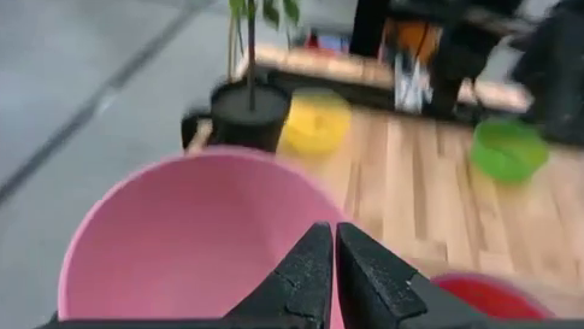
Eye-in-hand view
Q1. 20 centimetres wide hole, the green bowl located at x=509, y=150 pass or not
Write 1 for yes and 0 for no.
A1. 1

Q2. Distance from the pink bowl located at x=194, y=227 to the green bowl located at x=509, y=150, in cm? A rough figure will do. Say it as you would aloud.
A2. Sixty centimetres.

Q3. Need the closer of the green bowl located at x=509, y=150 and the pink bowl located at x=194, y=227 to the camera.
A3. The pink bowl.

